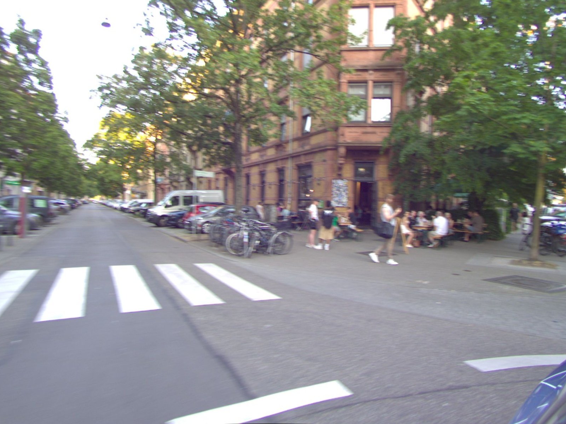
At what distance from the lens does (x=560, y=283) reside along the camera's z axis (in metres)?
7.30

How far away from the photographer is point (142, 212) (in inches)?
1162

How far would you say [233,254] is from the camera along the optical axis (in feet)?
34.8

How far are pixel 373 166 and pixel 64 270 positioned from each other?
1524 centimetres

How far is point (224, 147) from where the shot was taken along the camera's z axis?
18.5 m

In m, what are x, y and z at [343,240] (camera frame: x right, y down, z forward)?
(2.47, 1.10, 14.48)

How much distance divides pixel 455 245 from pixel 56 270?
12.7m

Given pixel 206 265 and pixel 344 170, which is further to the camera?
pixel 344 170

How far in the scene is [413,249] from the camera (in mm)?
11760

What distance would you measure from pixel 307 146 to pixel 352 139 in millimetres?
3500

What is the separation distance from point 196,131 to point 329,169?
279 inches

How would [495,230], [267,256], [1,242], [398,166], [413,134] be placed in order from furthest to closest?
1. [398,166]
2. [495,230]
3. [413,134]
4. [1,242]
5. [267,256]

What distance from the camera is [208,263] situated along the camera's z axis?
29.6 feet

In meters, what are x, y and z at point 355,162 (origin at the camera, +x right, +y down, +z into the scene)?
(3.83, -2.53, 18.71)

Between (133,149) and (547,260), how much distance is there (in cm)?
3642

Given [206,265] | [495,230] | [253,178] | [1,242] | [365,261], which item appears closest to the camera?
[206,265]

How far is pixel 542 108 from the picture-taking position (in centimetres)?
910

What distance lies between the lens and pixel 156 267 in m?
8.03

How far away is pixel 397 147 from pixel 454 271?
960 centimetres

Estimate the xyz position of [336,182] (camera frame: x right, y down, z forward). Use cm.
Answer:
(278, -150, 1852)

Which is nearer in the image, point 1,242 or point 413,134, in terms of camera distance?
point 1,242

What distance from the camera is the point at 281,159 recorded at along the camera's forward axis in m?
23.0

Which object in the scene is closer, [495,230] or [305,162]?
[495,230]
